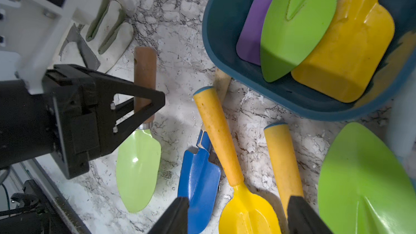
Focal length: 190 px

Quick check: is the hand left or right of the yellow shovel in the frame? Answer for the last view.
left

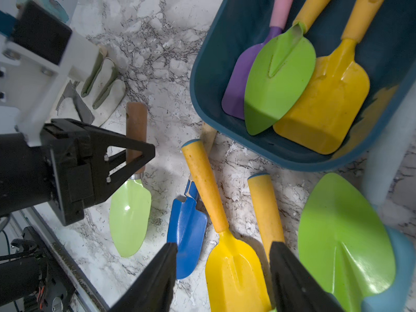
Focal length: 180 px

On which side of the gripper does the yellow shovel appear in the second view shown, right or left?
right

